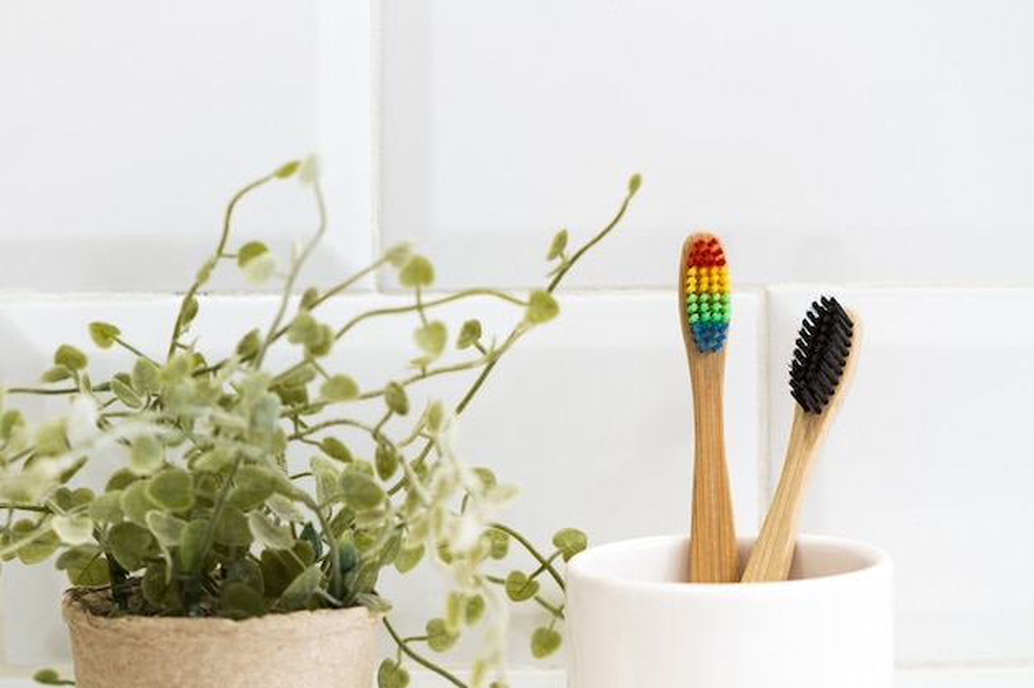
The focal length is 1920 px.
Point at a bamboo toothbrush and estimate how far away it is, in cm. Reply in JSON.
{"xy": [709, 408], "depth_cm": 46.9}
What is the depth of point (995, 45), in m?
0.52
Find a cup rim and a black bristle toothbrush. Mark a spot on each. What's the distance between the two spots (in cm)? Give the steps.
Cup rim: pixel (663, 540), depth ≈ 47.3 cm
Black bristle toothbrush: pixel (808, 426), depth ≈ 46.7 cm
Gap across the image ≈ 4.5 cm
Depth gap = 47.3 − 46.7 = 0.6 cm
Total distance = √(gap across the image² + depth gap²) = √(4.5² + 0.6²) = 4.5 cm
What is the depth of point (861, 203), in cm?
52.3
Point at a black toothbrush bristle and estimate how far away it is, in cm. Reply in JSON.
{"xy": [820, 355], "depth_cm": 46.5}
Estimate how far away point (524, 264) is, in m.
0.52
